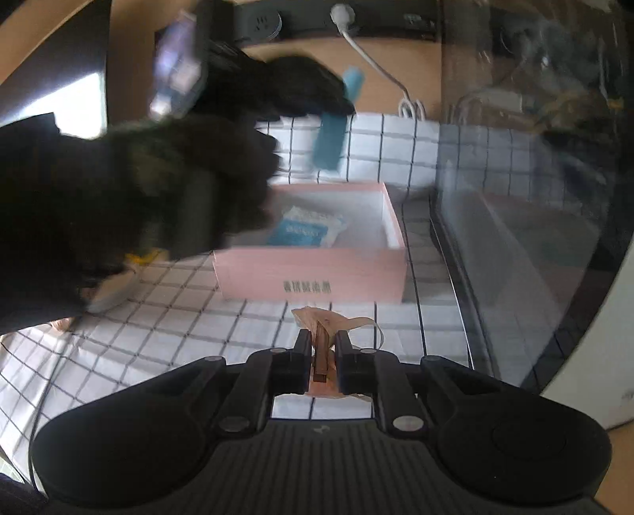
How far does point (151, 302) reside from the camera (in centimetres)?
32.2

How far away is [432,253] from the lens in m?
0.377

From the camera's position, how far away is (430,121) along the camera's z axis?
1.198 feet

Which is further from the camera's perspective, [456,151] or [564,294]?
[456,151]

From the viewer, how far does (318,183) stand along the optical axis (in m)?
0.438

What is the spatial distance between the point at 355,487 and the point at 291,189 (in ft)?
1.426

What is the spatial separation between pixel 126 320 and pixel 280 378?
305mm

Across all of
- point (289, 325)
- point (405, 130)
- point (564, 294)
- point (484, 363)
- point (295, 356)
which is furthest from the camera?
point (405, 130)

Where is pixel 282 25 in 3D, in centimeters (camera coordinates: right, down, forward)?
(-5.7, -37.6, 35.3)

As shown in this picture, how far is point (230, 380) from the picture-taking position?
0.076 meters

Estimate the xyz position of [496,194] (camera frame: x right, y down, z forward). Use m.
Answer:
(0.147, -0.057, 0.208)

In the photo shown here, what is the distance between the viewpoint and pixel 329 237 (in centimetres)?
38.6

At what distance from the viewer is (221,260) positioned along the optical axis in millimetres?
292

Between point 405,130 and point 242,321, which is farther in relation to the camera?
point 405,130

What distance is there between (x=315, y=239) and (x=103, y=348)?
11.26 inches

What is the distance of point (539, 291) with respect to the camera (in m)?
0.137

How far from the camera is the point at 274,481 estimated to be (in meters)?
0.041

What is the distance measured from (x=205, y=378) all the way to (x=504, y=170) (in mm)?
237

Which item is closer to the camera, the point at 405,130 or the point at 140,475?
the point at 140,475

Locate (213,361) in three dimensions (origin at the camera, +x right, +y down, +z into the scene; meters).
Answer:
(-0.032, 0.029, 0.081)

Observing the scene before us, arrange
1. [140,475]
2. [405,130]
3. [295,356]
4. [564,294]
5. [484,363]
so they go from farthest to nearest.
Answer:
1. [405,130]
2. [484,363]
3. [564,294]
4. [295,356]
5. [140,475]

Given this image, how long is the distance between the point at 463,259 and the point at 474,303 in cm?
6.2

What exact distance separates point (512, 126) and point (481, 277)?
13.4 cm
